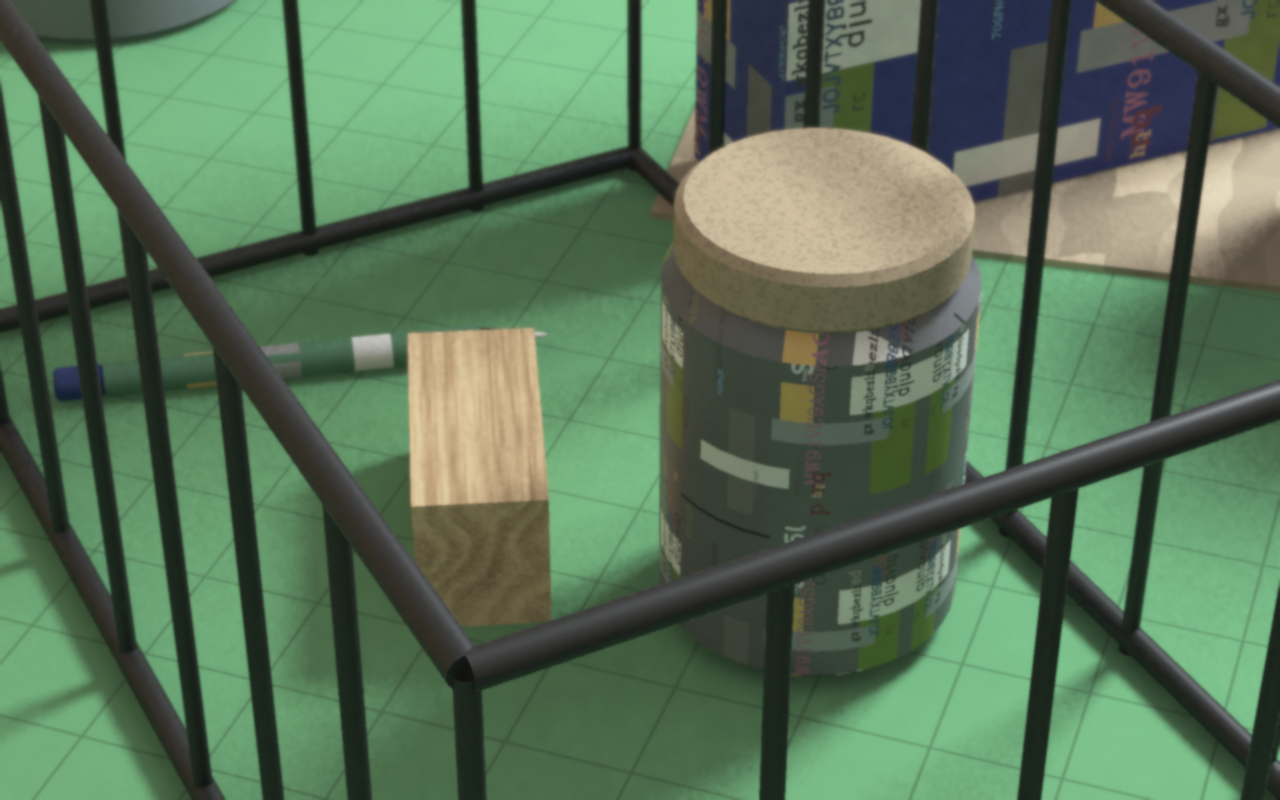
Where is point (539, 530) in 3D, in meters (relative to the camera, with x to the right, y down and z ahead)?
(-0.023, 0.030, 0.623)

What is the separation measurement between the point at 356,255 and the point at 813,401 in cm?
23.9

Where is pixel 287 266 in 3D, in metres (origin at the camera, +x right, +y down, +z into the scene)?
(-0.101, -0.038, 0.768)

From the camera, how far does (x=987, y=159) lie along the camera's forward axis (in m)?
0.784

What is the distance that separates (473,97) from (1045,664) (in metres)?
0.366

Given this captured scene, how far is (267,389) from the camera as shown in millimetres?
441

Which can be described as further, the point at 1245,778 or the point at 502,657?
the point at 1245,778

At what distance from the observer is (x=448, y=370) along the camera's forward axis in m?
0.661

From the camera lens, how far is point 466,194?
0.787m

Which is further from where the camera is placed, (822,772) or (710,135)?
(710,135)

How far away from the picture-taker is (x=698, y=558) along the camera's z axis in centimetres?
61.0

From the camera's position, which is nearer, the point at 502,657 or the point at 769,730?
the point at 502,657

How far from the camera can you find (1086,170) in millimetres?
803

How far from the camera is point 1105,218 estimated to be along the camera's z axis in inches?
30.92

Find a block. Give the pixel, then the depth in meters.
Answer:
(480, 474), 0.626 meters

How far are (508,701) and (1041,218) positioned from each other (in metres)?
0.165

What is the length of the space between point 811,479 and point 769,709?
164 mm

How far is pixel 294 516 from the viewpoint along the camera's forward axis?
0.673 m
